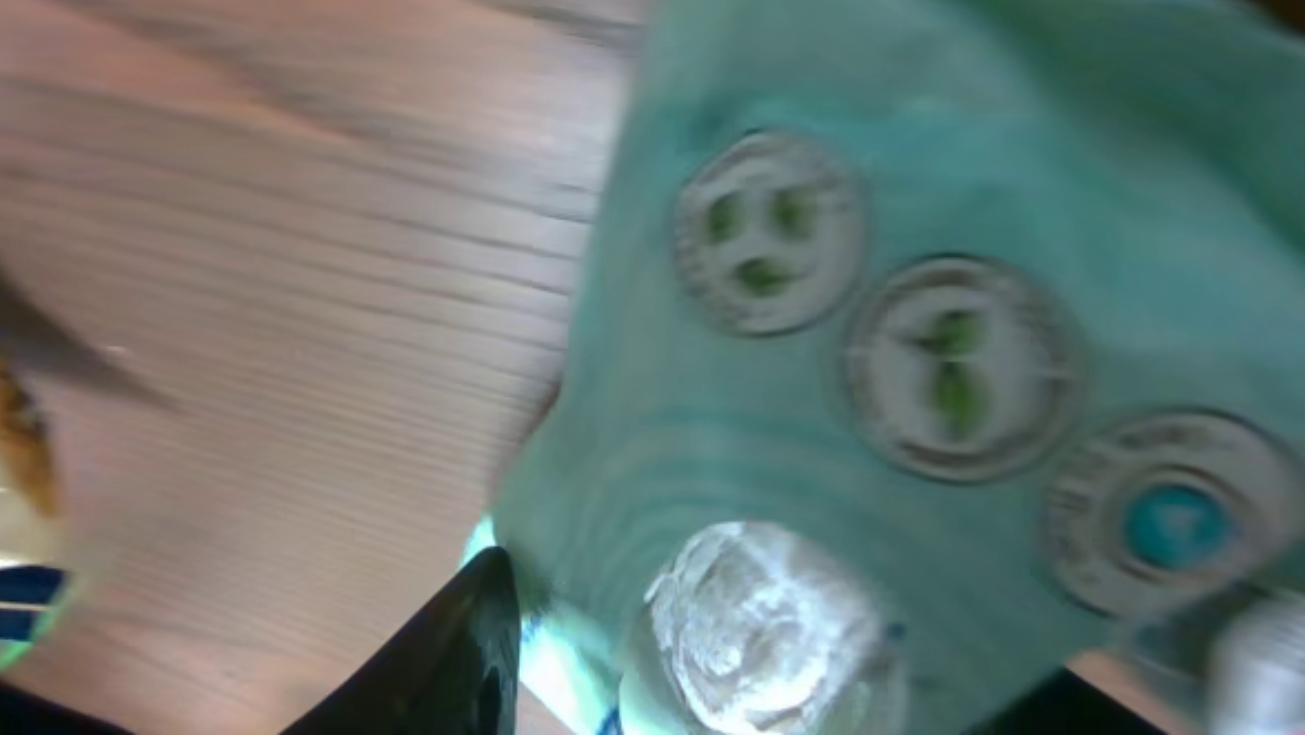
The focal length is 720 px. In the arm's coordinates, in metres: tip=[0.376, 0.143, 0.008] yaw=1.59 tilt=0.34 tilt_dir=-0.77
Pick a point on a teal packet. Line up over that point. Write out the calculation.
Teal packet: pixel (973, 400)
Going straight down, the gripper lands at: (698, 486)
Gap right in the image ≈ 0.028 m
Gap up in the image ≈ 0.042 m
Image right, in the arm's axes = (cos(yaw), sin(yaw)) = (cos(1.59), sin(1.59)) = (-0.019, 1.000)
Image up, in the arm's axes = (-sin(yaw), cos(yaw)) = (-1.000, -0.019)
Move = gap right × image right + gap up × image up = 0.028 × (-0.019, 1.000) + 0.042 × (-1.000, -0.019) = (-0.043, 0.027) m
Goal = tip + move = (0.376, 0.143) + (-0.043, 0.027) = (0.333, 0.170) m
Length of the move = √((-0.043)² + 0.027²) = 0.051 m
Lined up before the move (within 0.02 m)? 0.051 ≥ 0.02, so no
